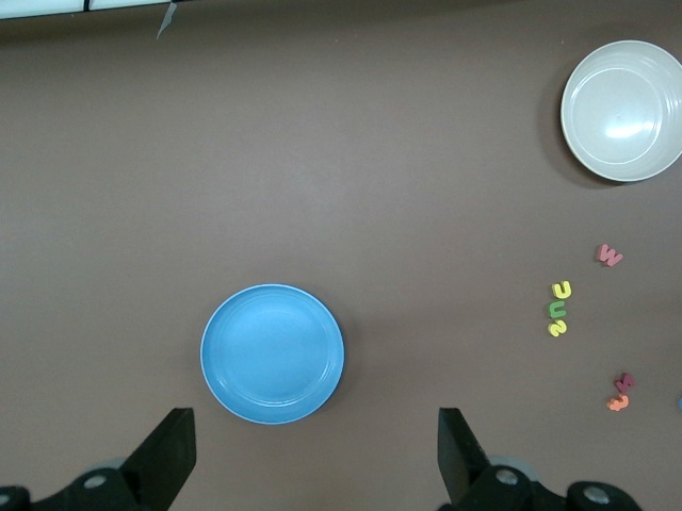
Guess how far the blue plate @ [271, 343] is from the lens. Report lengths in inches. 23.2
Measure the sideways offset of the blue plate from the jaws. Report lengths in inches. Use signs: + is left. 3.7
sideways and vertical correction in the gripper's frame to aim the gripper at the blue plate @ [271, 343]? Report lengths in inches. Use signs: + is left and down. [3.7, 3.7]
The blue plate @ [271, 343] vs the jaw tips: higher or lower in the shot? higher
